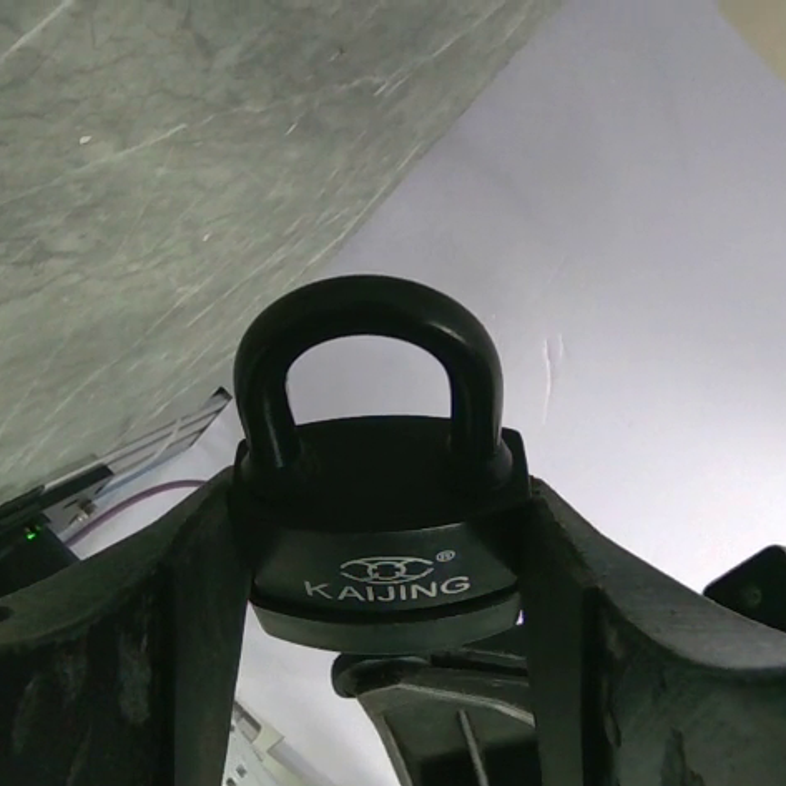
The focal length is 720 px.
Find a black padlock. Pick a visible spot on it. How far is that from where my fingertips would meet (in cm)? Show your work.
Where the fingertips would meet: at (390, 487), depth ≈ 14.9 cm
Black padlock: at (379, 499), depth ≈ 12.0 cm
Ahead = object depth − fingertip depth = 12.0 − 14.9 = -2.9 cm
Right of the fingertips ≈ -0.1 cm
Down from the fingertips ≈ -0.1 cm
Distance = √(ahead² + right² + down²) = √((-2.9)² + (-0.1)² + (-0.1)²) = 2.9 cm
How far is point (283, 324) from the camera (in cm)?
10.5
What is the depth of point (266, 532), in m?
0.12
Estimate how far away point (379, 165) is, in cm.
49.6
